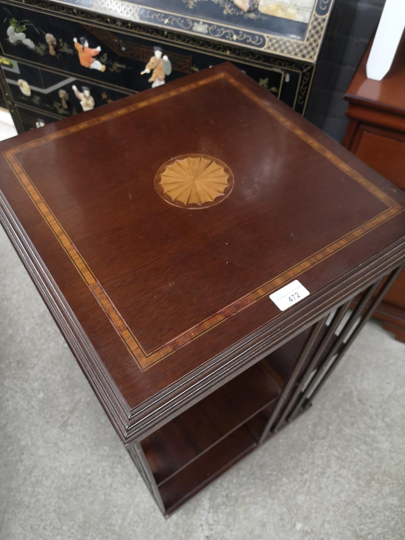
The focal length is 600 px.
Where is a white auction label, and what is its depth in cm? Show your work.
Position in the image: (289, 294)
Edge pixels: (274, 302), (304, 287)
Span in the image = sqrt((304 - 274)^2 + (302 - 287)^2) = 34 px
Real span: about 4.7 cm
Depth = focal length * real span / span in the image = 600 * 4.7 / 34 = 82.9 cm
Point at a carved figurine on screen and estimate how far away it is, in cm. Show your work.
Position in the image: (157, 67)
Edge pixels: (154, 87), (159, 47)
Span in the image = sqrt((159 - 154)^2 + (87 - 47)^2) = 40 px
Real span: about 9.2 cm
Depth = focal length * real span / span in the image = 600 * 9.2 / 40 = 138.0 cm
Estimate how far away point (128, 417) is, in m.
0.761
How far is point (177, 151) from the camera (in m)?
0.997
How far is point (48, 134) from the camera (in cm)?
101.3
